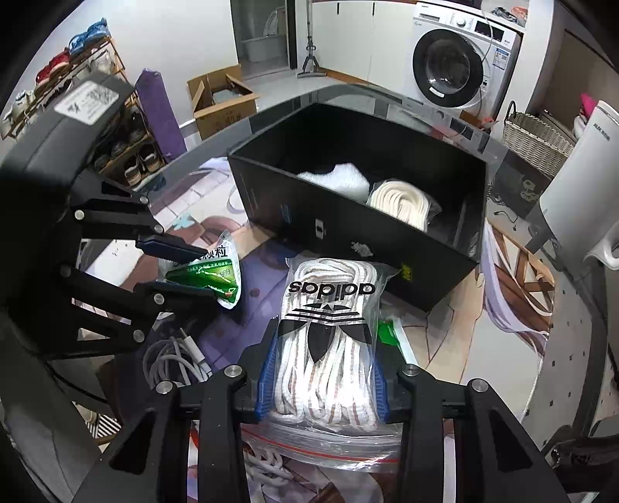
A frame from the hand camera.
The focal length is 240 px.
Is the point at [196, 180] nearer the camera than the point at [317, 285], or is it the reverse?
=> The point at [317, 285] is closer.
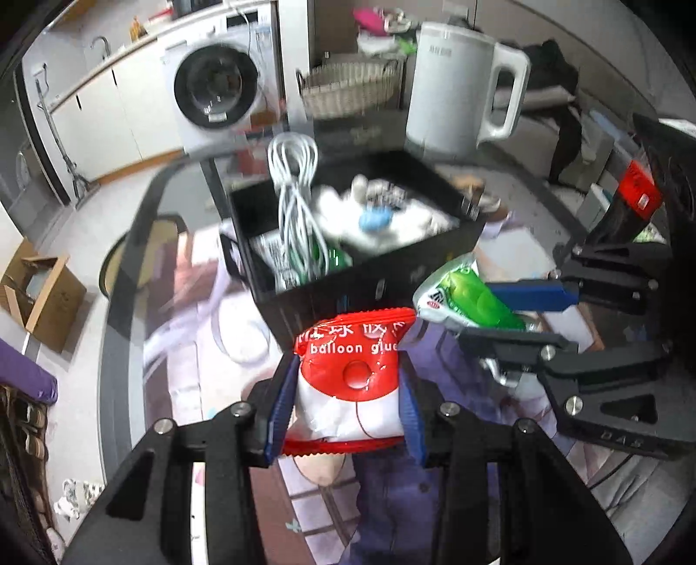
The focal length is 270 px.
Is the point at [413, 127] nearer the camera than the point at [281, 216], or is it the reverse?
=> The point at [281, 216] is closer.
